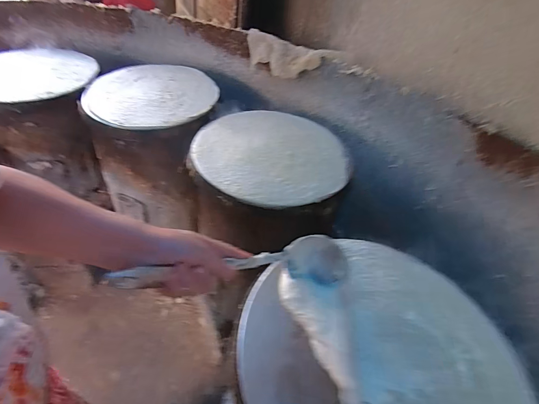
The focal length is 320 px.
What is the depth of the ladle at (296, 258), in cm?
41.1
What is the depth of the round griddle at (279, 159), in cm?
76.1
